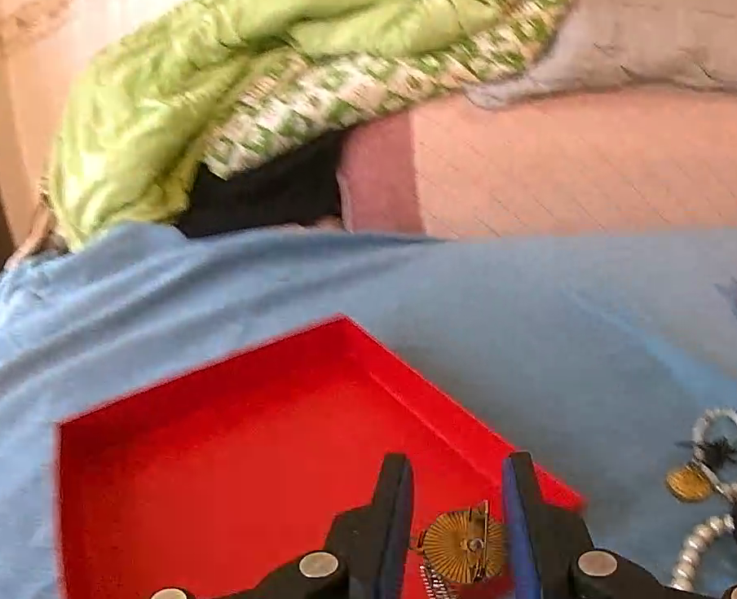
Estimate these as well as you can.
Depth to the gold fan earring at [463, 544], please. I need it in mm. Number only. 105
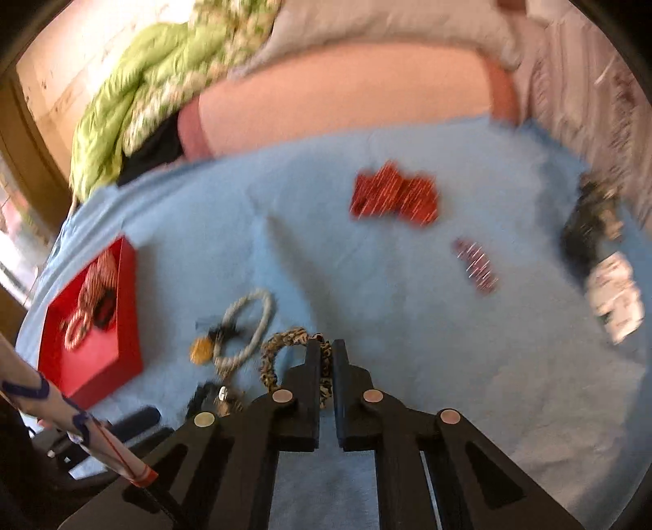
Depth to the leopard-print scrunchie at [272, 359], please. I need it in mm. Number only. 157
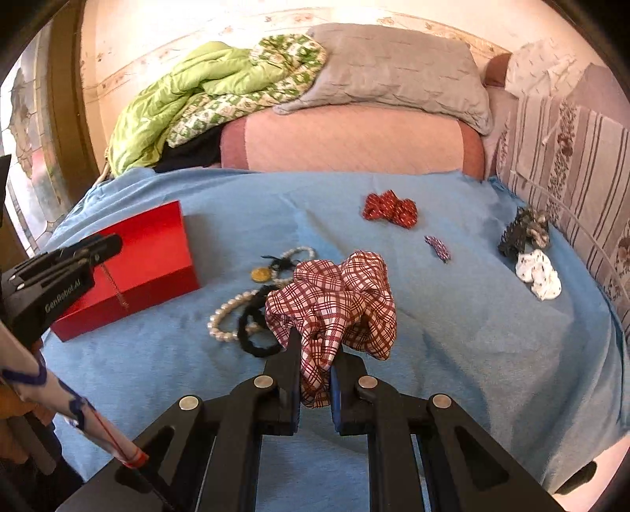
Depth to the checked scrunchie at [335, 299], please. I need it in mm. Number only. 111
